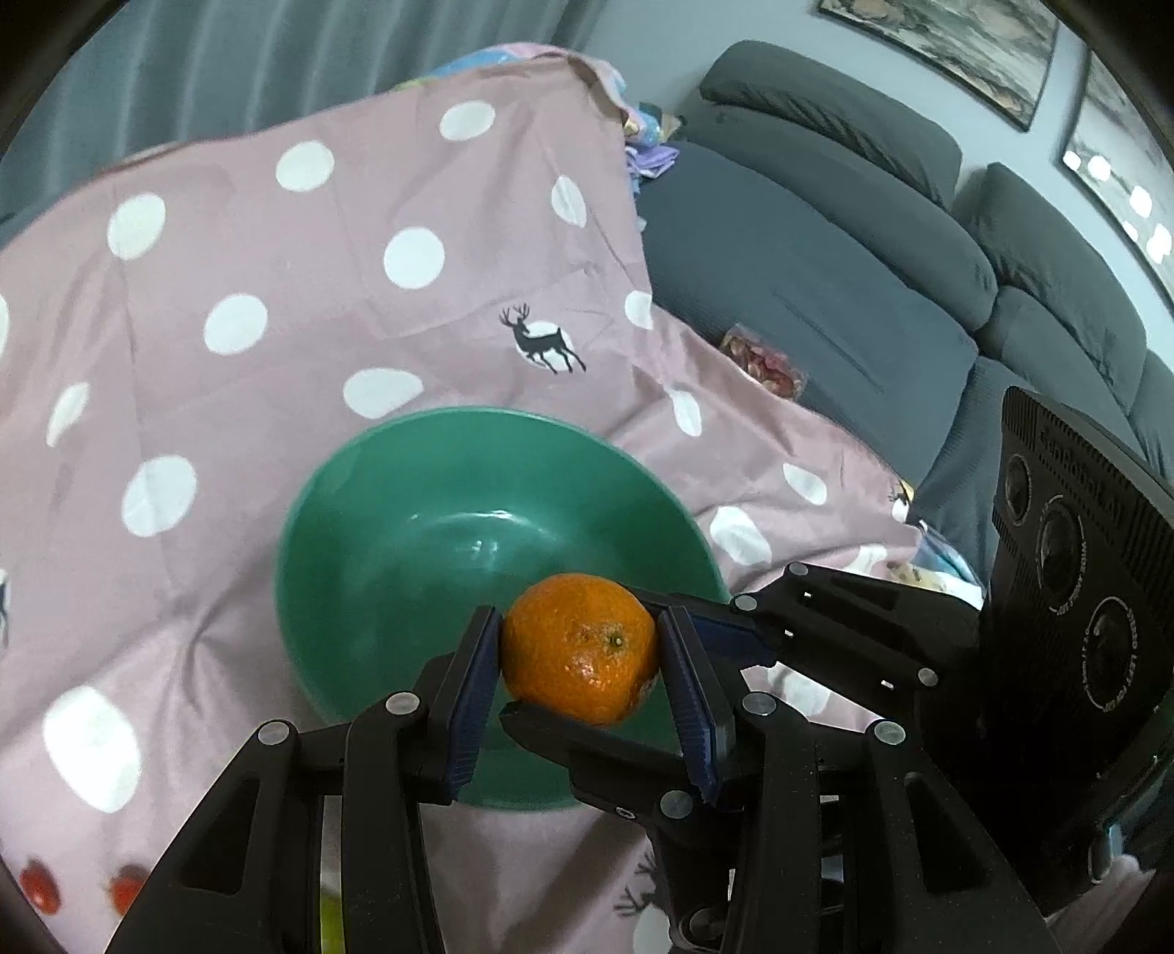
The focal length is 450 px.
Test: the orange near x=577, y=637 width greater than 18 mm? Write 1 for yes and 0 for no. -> 1
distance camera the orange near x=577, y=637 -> 101 mm
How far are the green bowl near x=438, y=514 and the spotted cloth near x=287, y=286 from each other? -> 311 mm
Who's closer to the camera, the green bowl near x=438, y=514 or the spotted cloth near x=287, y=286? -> the green bowl
